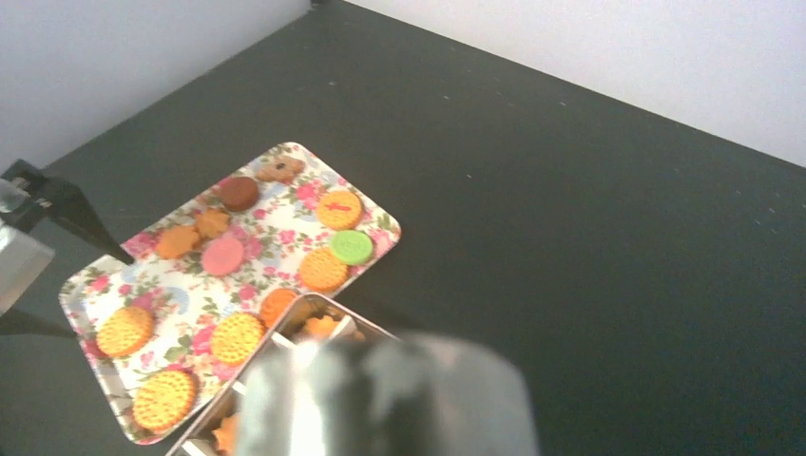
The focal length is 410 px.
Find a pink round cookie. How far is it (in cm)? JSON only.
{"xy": [222, 256], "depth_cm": 42.7}
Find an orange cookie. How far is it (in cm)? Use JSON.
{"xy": [323, 271], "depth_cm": 40.1}
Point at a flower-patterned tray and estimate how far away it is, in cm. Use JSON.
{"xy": [188, 298], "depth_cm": 40.6}
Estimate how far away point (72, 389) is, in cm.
36.3
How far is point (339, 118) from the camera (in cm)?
55.8
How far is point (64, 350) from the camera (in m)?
0.39
